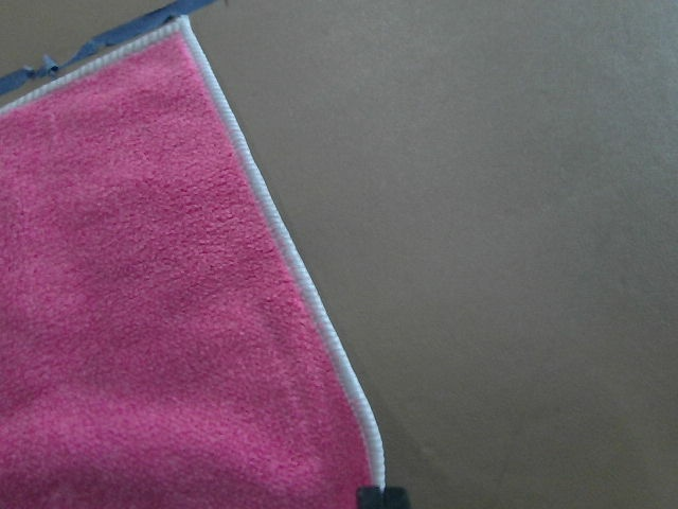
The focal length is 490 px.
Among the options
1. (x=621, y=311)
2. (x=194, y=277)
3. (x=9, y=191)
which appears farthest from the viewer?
(x=9, y=191)

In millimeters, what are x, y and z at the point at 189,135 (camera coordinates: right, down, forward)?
(-66, -52, 215)

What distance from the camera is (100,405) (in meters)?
0.186

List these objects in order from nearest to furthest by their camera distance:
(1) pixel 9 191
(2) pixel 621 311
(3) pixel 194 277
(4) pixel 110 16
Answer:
(2) pixel 621 311 → (3) pixel 194 277 → (1) pixel 9 191 → (4) pixel 110 16

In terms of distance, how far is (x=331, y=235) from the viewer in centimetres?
19.6

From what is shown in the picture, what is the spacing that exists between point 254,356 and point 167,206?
7.5cm

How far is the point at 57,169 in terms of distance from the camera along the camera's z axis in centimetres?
21.9

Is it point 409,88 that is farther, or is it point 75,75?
point 75,75

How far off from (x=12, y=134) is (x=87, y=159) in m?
0.043

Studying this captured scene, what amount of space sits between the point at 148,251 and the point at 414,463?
132mm

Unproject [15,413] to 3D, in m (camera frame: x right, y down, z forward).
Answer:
(-0.127, 0.062, 0.190)

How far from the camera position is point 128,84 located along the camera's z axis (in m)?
0.227

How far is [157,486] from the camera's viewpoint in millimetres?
174

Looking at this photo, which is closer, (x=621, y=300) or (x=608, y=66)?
(x=621, y=300)

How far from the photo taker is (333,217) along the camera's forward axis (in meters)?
0.198

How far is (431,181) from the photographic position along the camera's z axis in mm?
197

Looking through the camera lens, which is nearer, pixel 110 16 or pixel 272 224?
pixel 272 224

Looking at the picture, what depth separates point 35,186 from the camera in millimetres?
218

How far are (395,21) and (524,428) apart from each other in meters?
0.176

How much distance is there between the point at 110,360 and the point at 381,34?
17.8cm

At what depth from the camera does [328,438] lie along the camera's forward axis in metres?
0.173

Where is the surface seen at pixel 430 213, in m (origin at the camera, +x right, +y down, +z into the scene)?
(0.036, -0.015, 0.193)

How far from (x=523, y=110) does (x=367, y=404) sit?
0.132m
